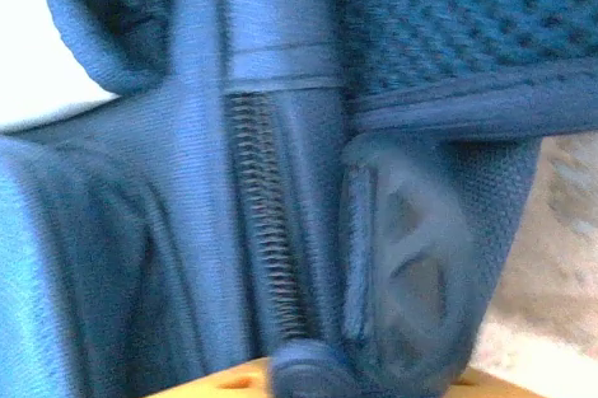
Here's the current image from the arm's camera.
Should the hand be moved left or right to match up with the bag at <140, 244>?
left
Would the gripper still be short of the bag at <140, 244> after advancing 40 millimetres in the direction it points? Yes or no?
no
